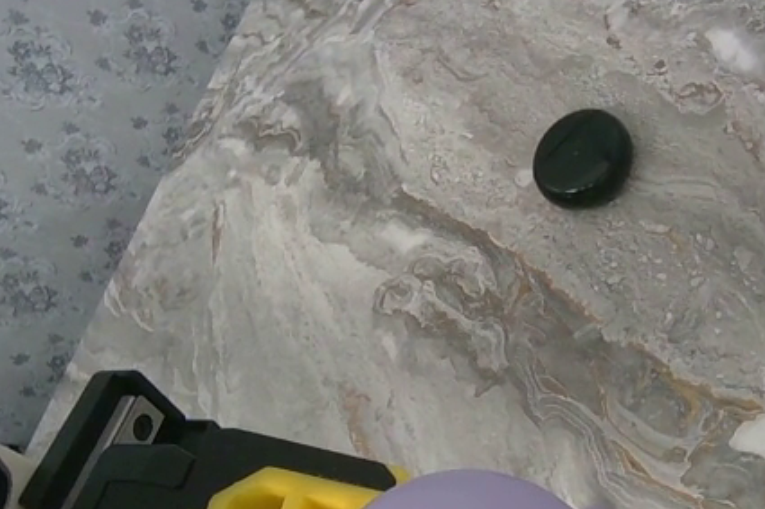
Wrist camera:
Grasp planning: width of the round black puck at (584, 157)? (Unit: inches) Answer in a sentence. The breadth of the round black puck at (584, 157) is about 1.9 inches.
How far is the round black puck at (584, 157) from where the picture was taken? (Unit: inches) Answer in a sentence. The camera sees the round black puck at (584, 157) at a depth of 12.8 inches.
